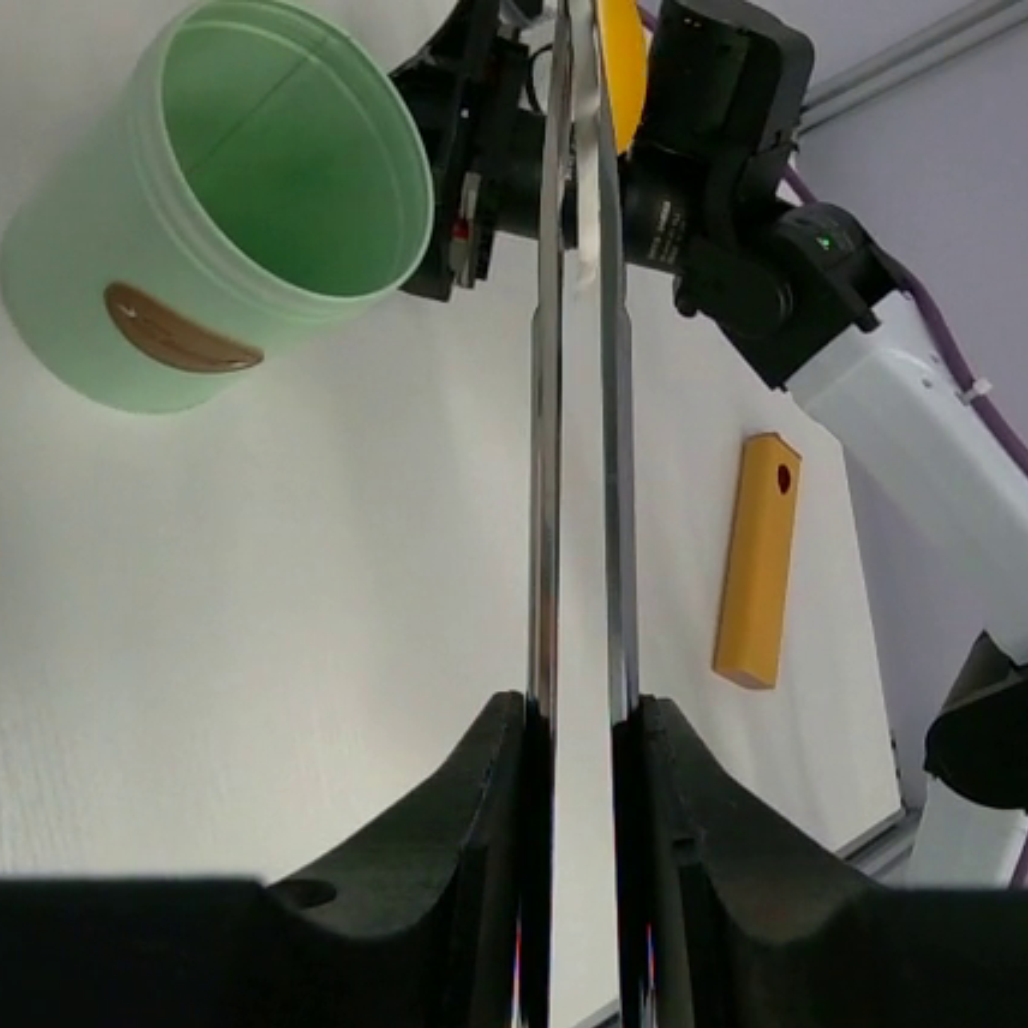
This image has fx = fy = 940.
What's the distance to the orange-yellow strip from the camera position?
Somewhere near 0.723 m.
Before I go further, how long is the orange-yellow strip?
Somewhere around 0.208 m.
